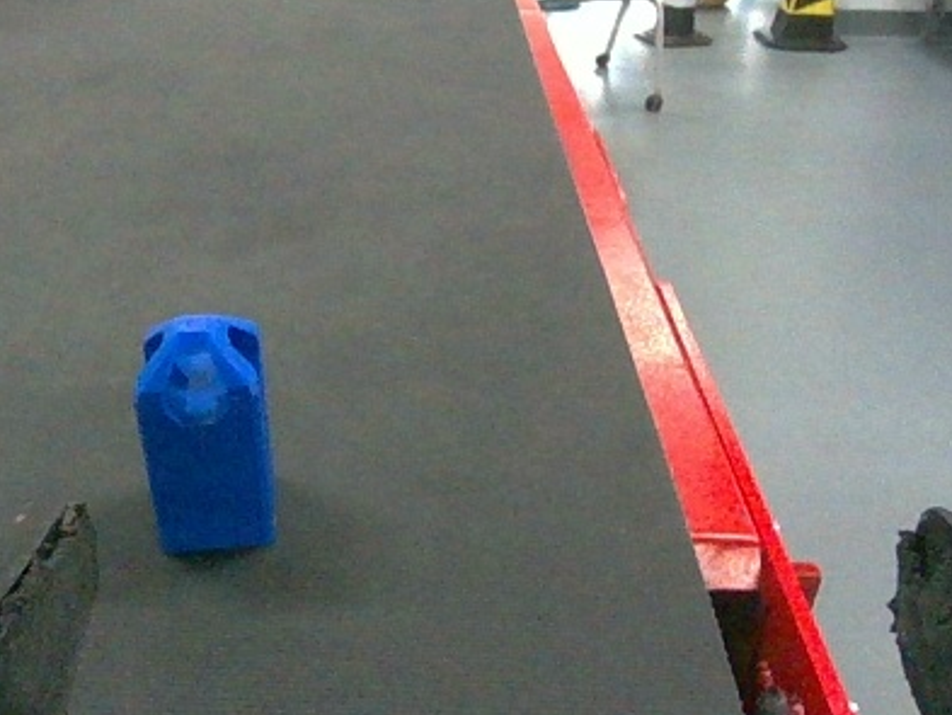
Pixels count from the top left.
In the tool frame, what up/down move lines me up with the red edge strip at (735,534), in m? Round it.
Down by 0.22 m

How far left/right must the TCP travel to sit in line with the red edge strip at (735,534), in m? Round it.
Right by 0.13 m

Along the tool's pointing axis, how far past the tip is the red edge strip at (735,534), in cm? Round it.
Approx. 24 cm

